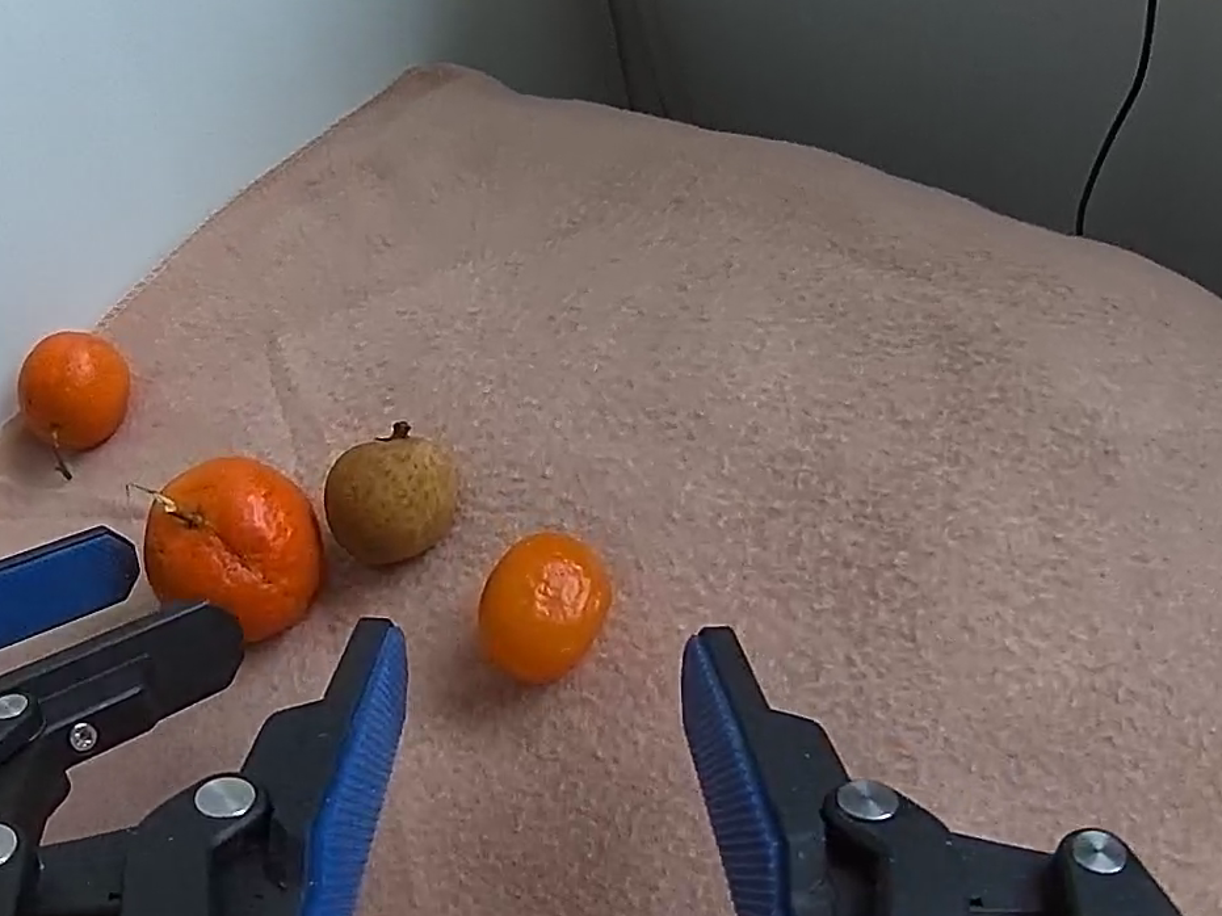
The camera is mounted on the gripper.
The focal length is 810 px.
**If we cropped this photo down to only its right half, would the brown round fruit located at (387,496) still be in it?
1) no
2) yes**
1)

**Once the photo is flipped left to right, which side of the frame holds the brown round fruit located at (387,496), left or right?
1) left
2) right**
2)

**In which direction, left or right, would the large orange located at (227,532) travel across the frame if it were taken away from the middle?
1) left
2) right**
1)

